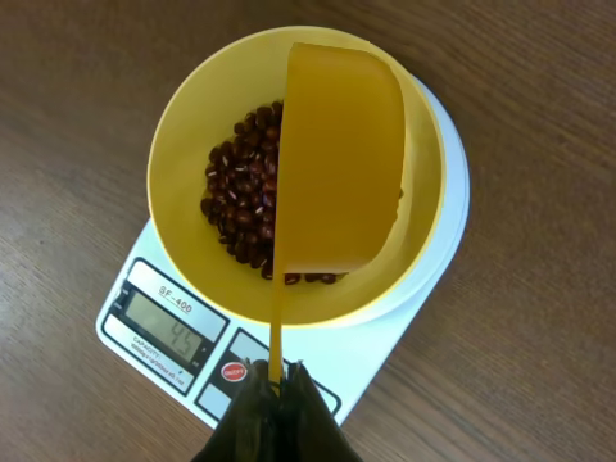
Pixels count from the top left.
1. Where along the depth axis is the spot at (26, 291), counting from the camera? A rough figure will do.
roughly 27 cm
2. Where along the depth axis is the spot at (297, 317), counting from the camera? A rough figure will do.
roughly 17 cm
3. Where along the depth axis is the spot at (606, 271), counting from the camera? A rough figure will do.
roughly 22 cm
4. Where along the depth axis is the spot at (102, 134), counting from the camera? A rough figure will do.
roughly 27 cm
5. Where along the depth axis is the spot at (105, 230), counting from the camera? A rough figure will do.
roughly 27 cm
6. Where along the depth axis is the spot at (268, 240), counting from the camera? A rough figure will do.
roughly 20 cm
